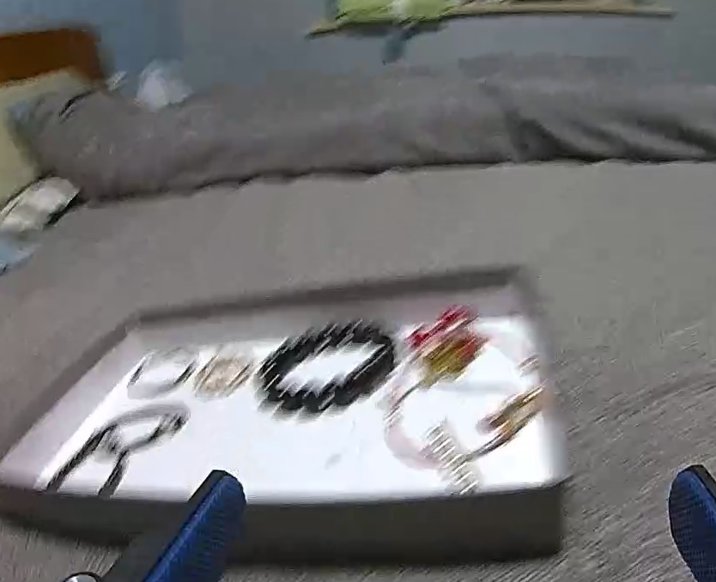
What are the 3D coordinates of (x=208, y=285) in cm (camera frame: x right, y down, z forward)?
(-14.6, -0.7, 50.2)

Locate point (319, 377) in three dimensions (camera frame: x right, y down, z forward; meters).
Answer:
(-0.023, 0.051, 0.312)

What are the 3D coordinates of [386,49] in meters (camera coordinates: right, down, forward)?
(0.093, -1.076, 2.186)

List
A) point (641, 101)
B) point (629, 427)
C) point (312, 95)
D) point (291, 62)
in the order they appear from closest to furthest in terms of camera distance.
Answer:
point (629, 427), point (641, 101), point (312, 95), point (291, 62)

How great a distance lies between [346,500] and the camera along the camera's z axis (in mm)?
165

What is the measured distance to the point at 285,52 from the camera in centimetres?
228.0

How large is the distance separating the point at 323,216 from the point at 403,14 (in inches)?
71.35

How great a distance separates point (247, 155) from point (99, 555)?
78.6cm

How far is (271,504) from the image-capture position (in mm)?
171

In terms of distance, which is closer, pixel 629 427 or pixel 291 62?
pixel 629 427

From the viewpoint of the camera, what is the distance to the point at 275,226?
0.64 metres

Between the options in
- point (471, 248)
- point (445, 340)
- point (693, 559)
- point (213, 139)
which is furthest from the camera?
point (213, 139)

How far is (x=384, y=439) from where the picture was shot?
0.806ft

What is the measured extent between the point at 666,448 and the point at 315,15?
2418mm

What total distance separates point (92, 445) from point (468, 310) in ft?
0.83

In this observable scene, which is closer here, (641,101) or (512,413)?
(512,413)

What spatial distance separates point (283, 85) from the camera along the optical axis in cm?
131.5

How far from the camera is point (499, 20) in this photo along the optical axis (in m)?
2.04

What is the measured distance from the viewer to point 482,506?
6.18 inches

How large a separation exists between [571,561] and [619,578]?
19 millimetres

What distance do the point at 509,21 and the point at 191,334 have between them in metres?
2.19

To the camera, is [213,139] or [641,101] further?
[213,139]

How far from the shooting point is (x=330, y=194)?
28.86 inches
